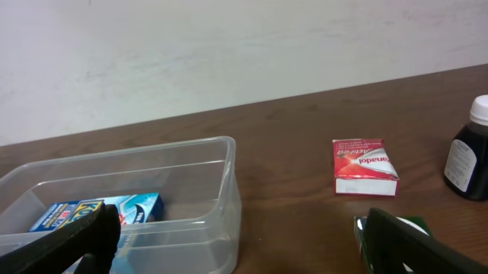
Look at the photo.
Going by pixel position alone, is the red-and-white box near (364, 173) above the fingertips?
Yes.
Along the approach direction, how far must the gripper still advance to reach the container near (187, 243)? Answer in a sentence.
The axial distance from the jaws to the container near (187, 243) is 3.2 in.
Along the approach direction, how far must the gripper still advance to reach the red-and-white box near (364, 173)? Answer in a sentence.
The axial distance from the jaws to the red-and-white box near (364, 173) is 7.0 in.
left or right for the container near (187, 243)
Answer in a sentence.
The container near (187, 243) is positioned to the gripper's left.
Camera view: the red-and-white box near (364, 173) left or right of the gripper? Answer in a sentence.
Relative to the end effector, the red-and-white box near (364, 173) falls on the right.
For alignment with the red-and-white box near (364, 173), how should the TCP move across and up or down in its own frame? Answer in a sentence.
In the gripper's frame, pointing the fingers straight at the red-and-white box near (364, 173) calls for a shift of 5.7 in right and 3.6 in down.
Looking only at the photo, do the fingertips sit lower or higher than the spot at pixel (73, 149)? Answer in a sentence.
The fingertips are lower in the photo.
